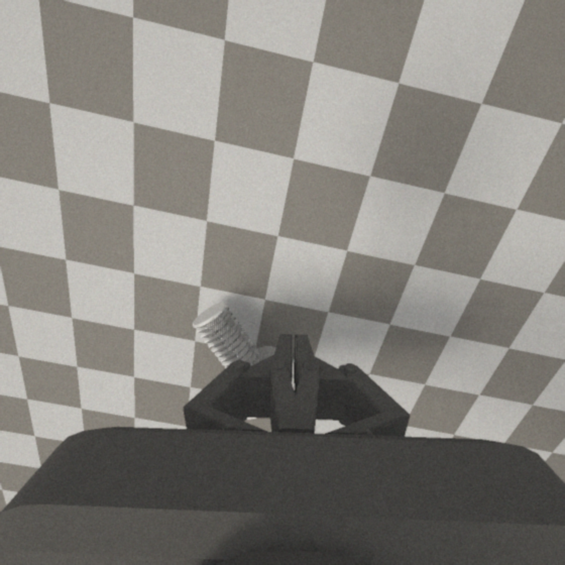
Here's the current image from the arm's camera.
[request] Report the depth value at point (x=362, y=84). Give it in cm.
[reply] Maybe 11.1 centimeters.
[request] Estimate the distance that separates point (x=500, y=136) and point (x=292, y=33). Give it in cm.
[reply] Close to 10.0 centimeters.
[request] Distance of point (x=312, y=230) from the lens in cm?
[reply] Depth: 13.4 centimeters.
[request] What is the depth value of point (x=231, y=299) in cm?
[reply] 15.0 centimeters from the camera.
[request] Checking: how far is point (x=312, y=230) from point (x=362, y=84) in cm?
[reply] It comes to 6.5 centimeters.
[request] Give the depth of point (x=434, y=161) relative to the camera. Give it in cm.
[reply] Around 12.1 centimeters.
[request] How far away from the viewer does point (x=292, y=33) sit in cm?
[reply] It's about 10.5 centimeters away.
